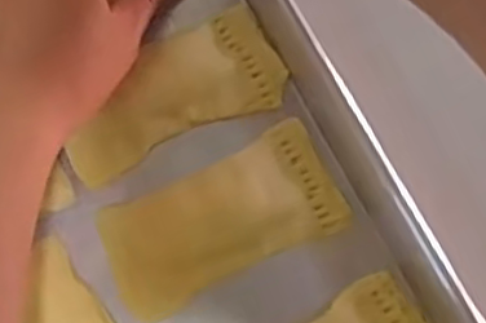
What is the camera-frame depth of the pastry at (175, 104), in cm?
39.7
